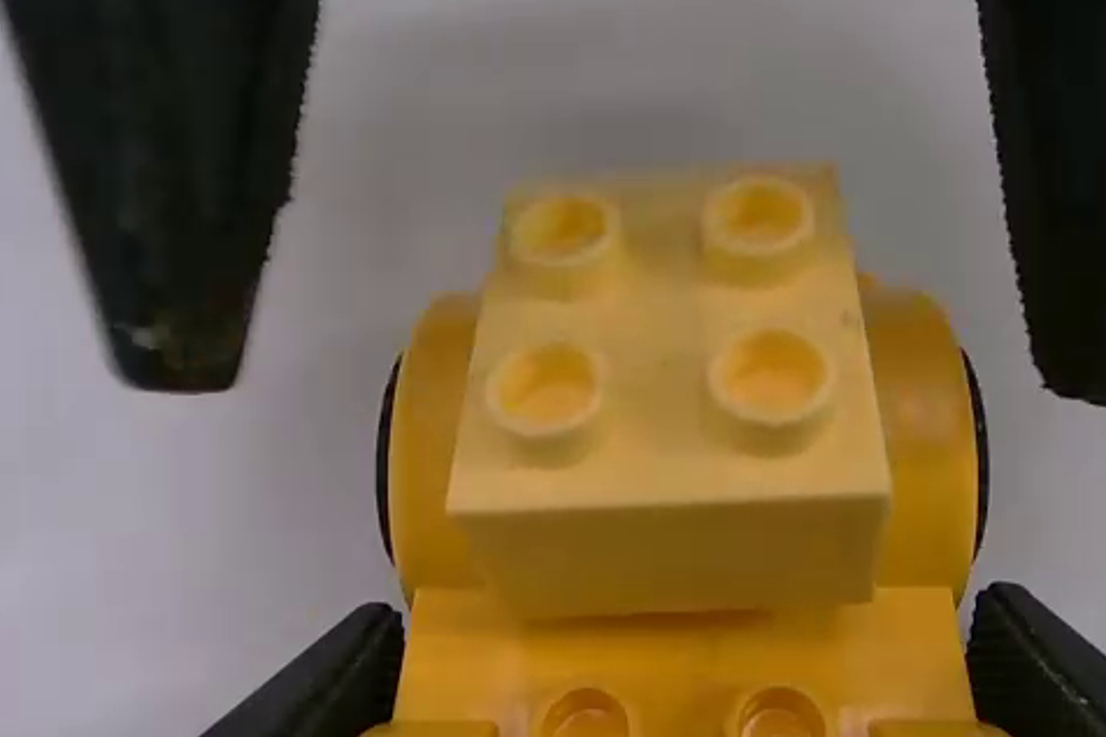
will need to grip the pale-yellow plastic block seen at (x=670, y=442), how wide is it
[centimeters] 3.1
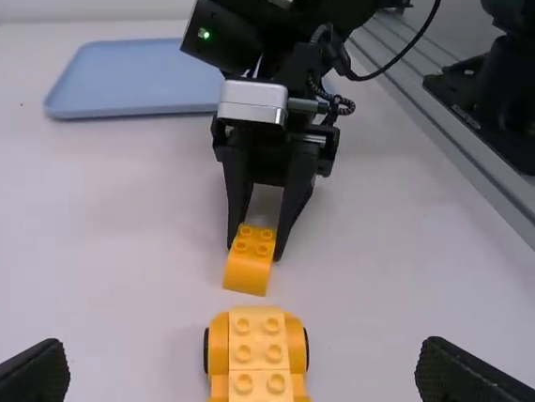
will need to grip the yellow block seen at (x=257, y=327), how wide is it
[centimeters] 3.1
